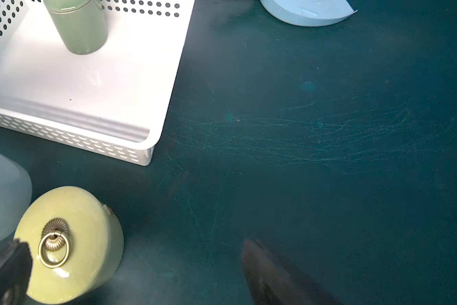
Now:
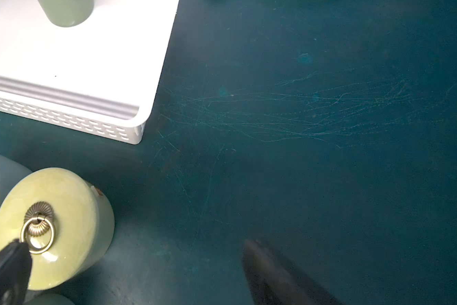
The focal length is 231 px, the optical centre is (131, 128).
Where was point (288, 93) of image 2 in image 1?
[292, 119]
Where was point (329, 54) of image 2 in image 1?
[331, 82]
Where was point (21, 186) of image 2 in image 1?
[39, 202]
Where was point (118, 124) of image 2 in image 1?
[129, 146]
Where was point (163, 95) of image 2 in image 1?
[171, 119]
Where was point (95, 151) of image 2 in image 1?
[106, 172]
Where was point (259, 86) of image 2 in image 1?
[264, 112]
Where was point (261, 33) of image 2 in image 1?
[265, 62]
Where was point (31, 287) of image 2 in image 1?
[45, 301]
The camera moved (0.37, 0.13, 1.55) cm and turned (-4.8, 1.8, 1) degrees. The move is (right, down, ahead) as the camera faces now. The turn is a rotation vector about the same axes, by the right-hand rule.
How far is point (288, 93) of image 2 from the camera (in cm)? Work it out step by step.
Match in image 1: (292, 119)
Lens distortion: small
With the camera's turn undone = (292, 119) rotated by (4.8, -1.8, -1) degrees = (282, 97)
Shift in x = 282 - 288 = -6 px, too small to triangulate
Estimated depth ≈ 29.7 cm
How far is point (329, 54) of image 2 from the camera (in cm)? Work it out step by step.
Match in image 1: (331, 82)
Lens distortion: small, but non-square pixels can throw off triangulation
Estimated depth ≈ 31.4 cm
